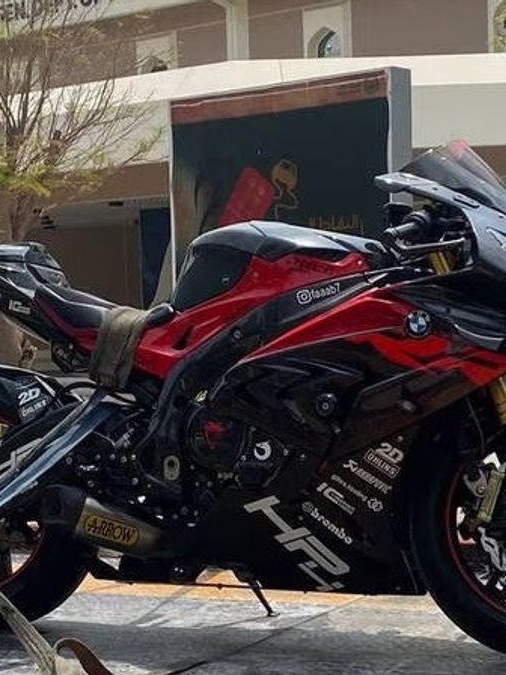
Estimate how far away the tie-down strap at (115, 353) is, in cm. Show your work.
Opposite edges: (128, 306), (103, 387)
Actual size ≈ 32.3 cm
Apparent size = sqrt((128 - 103)^2 + (387 - 306)^2) = 85 px
Focal length ≈ 1300 px
Distance from the camera = focal length * actual size / apparent size = 1300 * 32.3 / 85 = 494.0 cm
